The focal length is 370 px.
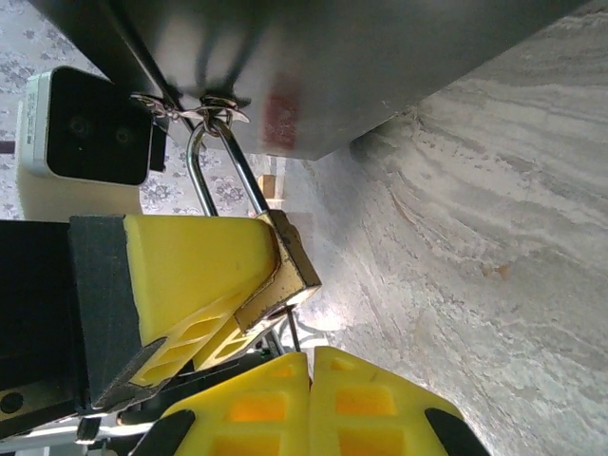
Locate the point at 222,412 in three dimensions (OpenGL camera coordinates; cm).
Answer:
(-1.5, -3.2, -6.5)

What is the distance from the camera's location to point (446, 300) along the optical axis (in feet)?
0.456

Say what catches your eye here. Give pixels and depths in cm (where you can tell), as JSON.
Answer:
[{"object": "key", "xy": [293, 334]}, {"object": "padlock", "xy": [293, 269], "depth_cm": 9.8}]

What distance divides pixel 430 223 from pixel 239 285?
0.087 m

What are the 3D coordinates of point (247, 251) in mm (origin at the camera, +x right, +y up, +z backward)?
(-15, -6, -97)

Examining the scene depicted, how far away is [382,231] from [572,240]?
100mm

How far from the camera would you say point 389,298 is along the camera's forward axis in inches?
7.09

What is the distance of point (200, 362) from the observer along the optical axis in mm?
131

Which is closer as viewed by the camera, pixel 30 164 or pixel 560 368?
pixel 560 368

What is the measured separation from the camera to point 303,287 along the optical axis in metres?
0.096

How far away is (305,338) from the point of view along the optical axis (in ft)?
1.040

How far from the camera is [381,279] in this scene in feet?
0.616

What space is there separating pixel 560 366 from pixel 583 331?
12mm

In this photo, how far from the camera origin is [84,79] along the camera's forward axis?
5.52 inches

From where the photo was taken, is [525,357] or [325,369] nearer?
[325,369]

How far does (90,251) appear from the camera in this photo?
0.356 ft

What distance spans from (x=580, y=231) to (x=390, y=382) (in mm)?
61

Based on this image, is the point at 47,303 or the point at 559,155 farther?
the point at 47,303
